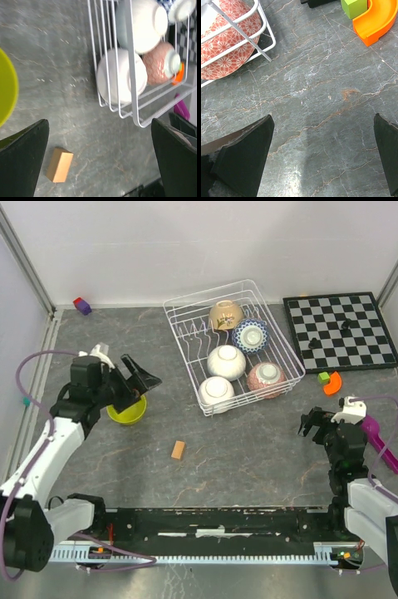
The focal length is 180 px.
[request] How far must the jaws travel forward to reach the level of the pink-red bowl seen at column 213, row 45? (in cm) Digits only.
[reply] 7.9
[request] Is the pink-red bowl seen at column 213, row 45 sitting left or right of the fingertips?
[reply] left
